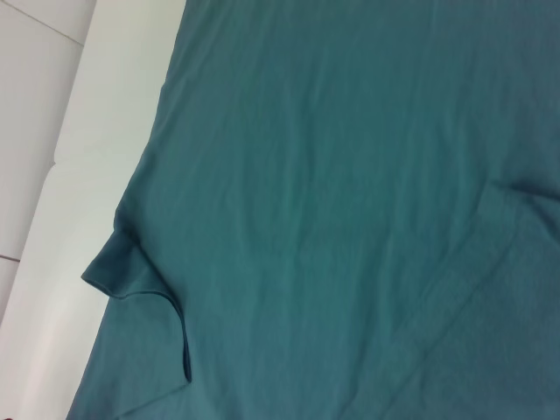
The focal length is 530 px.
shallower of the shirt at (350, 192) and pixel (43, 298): The shirt at (350, 192).
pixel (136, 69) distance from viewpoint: 28.1 inches.
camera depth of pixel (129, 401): 18.5 inches.
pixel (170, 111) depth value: 23.4 inches.
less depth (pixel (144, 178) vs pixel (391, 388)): Pixel (391, 388).
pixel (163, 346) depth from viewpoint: 18.3 inches.
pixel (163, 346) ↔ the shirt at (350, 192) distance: 8.7 inches.
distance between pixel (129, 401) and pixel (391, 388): 10.6 inches.
